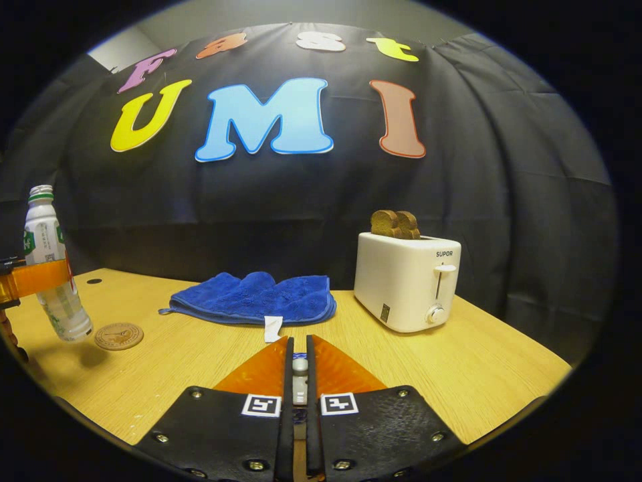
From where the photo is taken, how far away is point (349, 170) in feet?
1.649

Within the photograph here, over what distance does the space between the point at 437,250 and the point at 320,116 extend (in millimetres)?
472

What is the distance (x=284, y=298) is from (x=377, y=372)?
224 millimetres

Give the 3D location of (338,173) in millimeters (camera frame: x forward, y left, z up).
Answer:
(501, -45, 190)

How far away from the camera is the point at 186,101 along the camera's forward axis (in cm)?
44.3

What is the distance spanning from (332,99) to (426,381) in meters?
0.712

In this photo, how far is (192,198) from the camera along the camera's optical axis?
0.479 meters

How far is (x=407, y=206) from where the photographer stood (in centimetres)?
52.8

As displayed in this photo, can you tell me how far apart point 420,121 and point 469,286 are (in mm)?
554

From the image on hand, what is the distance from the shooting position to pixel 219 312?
0.308m

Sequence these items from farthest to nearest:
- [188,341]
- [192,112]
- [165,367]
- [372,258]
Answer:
[192,112], [372,258], [188,341], [165,367]

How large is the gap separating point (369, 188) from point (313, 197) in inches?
5.74

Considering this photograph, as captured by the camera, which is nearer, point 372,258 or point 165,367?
point 165,367

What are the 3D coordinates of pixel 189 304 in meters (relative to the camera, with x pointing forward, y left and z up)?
(0.324, 0.242, -0.134)

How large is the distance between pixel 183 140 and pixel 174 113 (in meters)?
0.158

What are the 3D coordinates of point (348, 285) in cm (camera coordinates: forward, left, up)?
(54.0, -7.4, -13.1)

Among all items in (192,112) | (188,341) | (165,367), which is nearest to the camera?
(165,367)

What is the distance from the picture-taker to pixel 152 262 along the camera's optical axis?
1.621 feet

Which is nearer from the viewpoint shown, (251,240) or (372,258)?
(372,258)

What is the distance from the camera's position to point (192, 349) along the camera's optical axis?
22.0 cm

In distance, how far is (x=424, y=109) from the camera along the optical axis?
0.498 meters

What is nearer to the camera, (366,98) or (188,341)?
(188,341)

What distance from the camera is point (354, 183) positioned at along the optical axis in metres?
0.509
